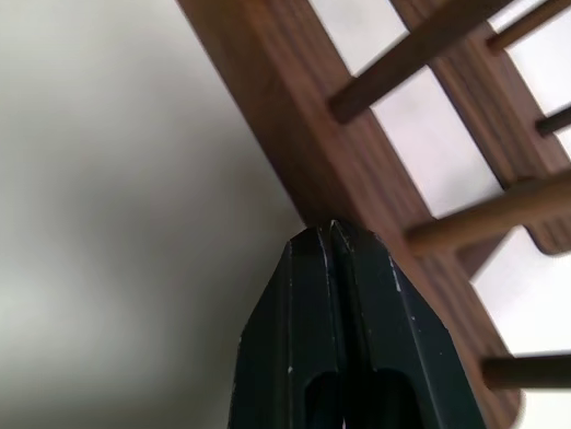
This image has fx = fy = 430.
**Question:** Along the viewing direction, how far away is the point at (266, 137)?
**Answer:** In this image, the depth of the point at (266, 137) is roughly 11 centimetres.

**Question:** does the point at (162, 39) exceed 6 centimetres in distance from the camera
**Answer:** yes

**Question:** Guess how far the point at (151, 419) is from the lens.
**Answer:** The z-distance from the camera to the point at (151, 419) is 8 centimetres.

**Question:** What is the distance between the camera and the point at (41, 116)?
**Answer:** The point at (41, 116) appears at a camera distance of 9 centimetres.

